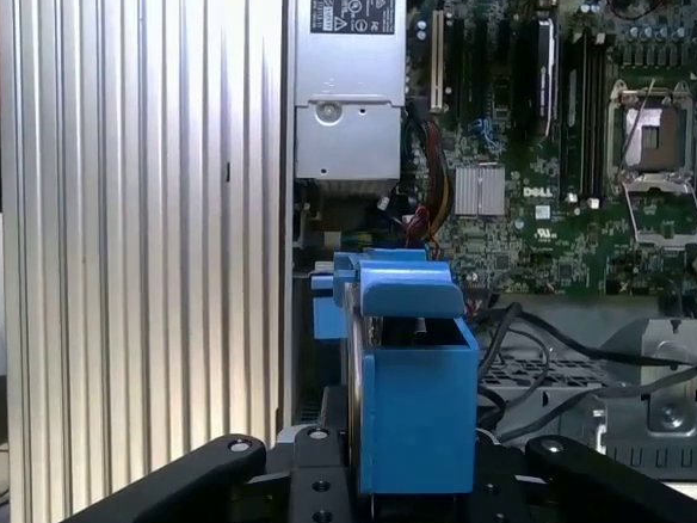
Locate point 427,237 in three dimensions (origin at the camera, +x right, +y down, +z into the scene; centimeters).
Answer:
(6.3, -2.0, 38.0)

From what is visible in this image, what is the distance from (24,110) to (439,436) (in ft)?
1.62

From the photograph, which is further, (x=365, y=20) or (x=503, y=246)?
(x=503, y=246)

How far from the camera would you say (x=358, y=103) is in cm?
27.9

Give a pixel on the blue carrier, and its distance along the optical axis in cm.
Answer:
(417, 387), 9.0 cm

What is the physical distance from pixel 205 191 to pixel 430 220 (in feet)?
0.70

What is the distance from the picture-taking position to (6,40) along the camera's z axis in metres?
0.43

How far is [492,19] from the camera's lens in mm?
421

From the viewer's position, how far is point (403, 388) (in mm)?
90

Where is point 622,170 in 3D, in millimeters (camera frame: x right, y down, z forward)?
(247, -82, 427)

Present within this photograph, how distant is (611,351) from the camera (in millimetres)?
385

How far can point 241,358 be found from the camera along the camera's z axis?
441 mm

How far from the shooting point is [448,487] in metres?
0.09

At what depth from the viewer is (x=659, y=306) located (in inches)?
17.48

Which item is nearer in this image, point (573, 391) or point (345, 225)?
point (573, 391)

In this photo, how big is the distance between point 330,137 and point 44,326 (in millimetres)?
344

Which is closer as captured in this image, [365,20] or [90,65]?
[365,20]

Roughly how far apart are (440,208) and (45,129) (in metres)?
0.37
